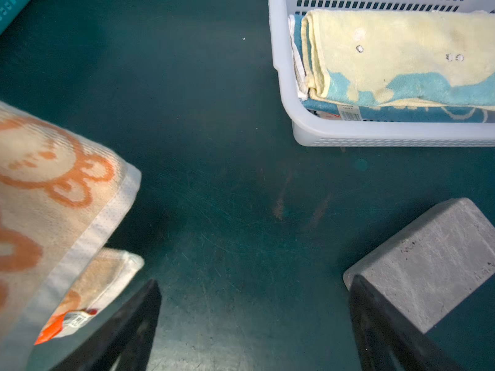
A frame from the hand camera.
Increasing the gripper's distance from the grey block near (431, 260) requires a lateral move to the left.
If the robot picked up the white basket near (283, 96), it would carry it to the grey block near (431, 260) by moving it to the right in the frame.
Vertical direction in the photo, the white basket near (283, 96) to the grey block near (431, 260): down.
